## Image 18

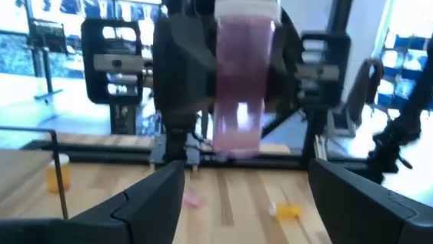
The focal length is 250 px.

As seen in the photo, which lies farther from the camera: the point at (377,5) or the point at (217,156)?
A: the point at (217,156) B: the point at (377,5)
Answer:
B: the point at (377,5)
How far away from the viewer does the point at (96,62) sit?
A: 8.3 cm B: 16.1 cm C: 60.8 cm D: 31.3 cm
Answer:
B: 16.1 cm
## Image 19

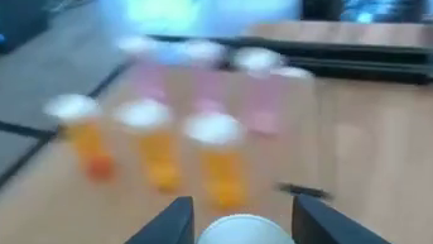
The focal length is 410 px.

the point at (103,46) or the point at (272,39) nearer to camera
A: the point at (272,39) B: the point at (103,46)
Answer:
A: the point at (272,39)
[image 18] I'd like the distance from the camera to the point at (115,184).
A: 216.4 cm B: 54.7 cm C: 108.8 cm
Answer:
B: 54.7 cm
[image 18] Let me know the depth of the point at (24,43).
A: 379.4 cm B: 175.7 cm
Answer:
A: 379.4 cm
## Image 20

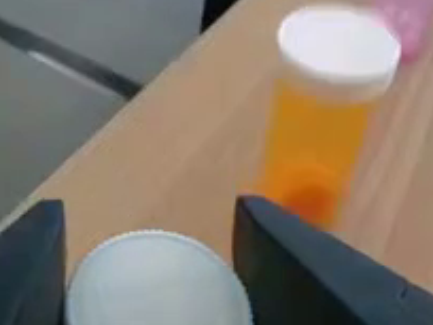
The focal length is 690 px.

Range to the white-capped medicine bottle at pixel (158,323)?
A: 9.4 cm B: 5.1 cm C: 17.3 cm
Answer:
A: 9.4 cm
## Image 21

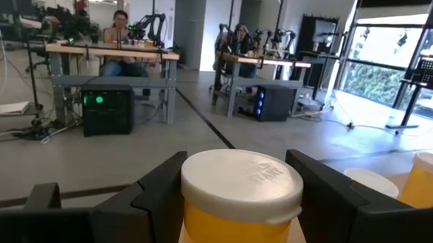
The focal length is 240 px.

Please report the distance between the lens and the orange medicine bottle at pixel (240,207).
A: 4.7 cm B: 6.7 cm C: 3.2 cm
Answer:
B: 6.7 cm
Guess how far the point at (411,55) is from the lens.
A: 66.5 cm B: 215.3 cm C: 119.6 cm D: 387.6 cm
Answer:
D: 387.6 cm
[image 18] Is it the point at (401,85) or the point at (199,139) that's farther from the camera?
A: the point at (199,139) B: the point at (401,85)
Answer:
B: the point at (401,85)
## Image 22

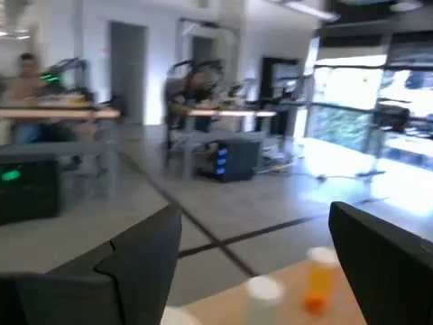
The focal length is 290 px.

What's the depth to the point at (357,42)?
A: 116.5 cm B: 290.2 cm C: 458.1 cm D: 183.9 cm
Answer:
C: 458.1 cm
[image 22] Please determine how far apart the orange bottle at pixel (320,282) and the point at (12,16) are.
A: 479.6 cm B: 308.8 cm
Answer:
A: 479.6 cm
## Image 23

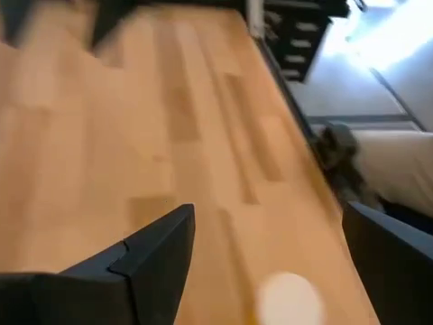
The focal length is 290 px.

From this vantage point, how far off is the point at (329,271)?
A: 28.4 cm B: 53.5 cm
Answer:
A: 28.4 cm
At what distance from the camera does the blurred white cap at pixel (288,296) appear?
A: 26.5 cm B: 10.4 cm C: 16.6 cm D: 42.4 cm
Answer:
A: 26.5 cm
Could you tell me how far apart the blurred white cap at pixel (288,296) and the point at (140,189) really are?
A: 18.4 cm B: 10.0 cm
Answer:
A: 18.4 cm
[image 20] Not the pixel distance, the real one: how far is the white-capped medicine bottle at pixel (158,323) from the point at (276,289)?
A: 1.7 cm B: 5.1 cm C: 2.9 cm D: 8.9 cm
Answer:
A: 1.7 cm
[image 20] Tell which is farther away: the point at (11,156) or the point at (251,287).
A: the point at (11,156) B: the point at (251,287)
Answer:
A: the point at (11,156)
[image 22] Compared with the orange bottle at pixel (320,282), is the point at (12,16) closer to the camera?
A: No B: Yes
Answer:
A: No
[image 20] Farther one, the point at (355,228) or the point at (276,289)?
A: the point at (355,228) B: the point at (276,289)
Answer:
A: the point at (355,228)
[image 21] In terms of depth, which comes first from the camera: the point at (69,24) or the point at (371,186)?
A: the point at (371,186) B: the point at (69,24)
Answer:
A: the point at (371,186)
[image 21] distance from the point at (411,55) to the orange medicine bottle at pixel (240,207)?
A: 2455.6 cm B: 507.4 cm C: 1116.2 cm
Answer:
B: 507.4 cm
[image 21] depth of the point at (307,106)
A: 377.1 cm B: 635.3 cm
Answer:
A: 377.1 cm
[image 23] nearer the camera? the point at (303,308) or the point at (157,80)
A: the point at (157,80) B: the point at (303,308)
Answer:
B: the point at (303,308)
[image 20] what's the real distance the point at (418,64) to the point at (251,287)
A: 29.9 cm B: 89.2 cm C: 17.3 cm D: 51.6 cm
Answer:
C: 17.3 cm
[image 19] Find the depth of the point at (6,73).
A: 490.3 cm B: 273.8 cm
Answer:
B: 273.8 cm
